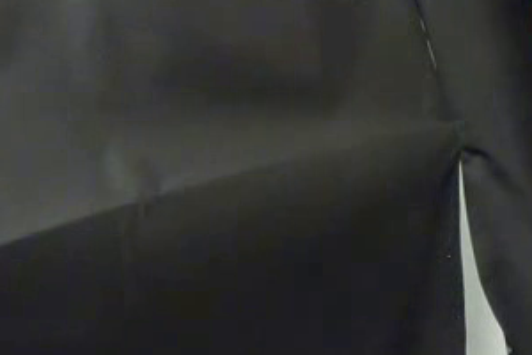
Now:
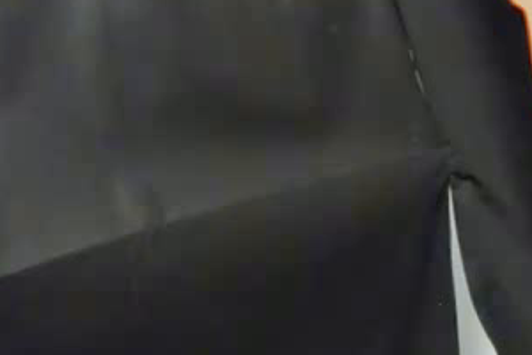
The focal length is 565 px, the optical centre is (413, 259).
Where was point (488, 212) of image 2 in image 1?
[499, 189]
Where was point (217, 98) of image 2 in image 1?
[219, 66]
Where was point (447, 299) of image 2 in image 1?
[455, 278]
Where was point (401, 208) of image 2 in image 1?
[409, 183]
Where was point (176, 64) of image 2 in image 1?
[176, 30]
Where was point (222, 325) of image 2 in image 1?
[220, 304]
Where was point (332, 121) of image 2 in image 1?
[340, 92]
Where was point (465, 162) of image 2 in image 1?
[476, 136]
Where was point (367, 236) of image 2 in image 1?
[374, 213]
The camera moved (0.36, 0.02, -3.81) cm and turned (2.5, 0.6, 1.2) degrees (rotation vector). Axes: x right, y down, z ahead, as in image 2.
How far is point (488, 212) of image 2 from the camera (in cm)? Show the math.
In image 1: (499, 189)
Lens distortion: too large to triangulate
Depth by eye ≈ 117.3 cm
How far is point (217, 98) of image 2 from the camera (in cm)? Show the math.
In image 1: (219, 66)
Lens distortion: too large to triangulate
Depth by eye ≈ 73.9 cm
